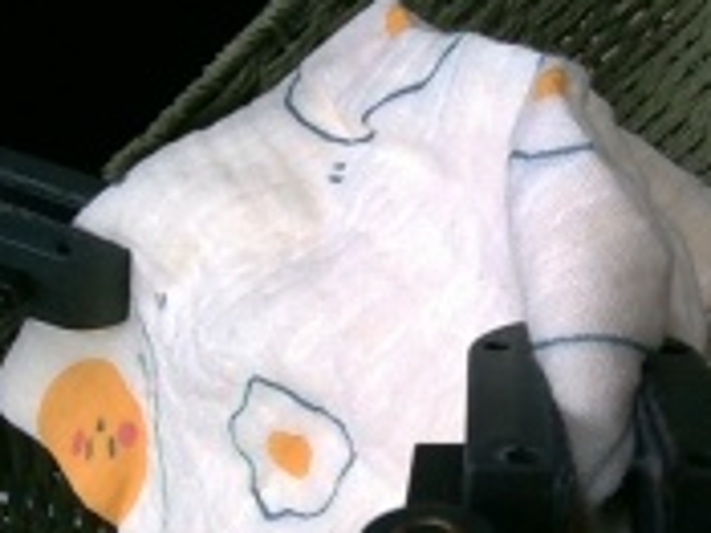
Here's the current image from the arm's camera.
Camera distance of the spot at (262, 140) (centimetres)? Leave out the unit. 18.3
Find the distance between the spot at (75, 209) and the cloth at pixel (339, 311). [centimetres] Leave out the unit. 7.5
distance camera the cloth at pixel (339, 311)
[centimetres] Leave out the unit. 15.4
Please estimate how far the spot at (262, 140) lies from the spot at (619, 526). [centimetres] Leave out the unit. 12.0
